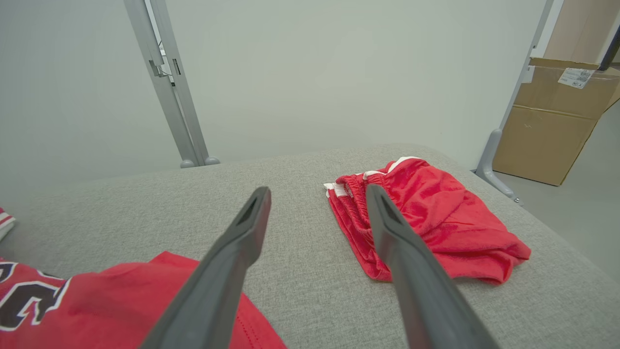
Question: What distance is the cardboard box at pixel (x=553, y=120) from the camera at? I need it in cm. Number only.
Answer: 81.0

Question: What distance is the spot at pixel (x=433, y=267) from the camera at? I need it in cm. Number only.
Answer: 6.9

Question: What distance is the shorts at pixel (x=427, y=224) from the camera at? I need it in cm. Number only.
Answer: 21.2

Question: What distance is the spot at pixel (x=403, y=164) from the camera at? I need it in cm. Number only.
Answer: 29.0

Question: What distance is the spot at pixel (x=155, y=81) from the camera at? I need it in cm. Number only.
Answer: 56.7

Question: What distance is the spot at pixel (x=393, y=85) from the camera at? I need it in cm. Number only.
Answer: 67.1

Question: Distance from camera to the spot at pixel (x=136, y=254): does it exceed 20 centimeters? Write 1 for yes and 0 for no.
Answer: 1

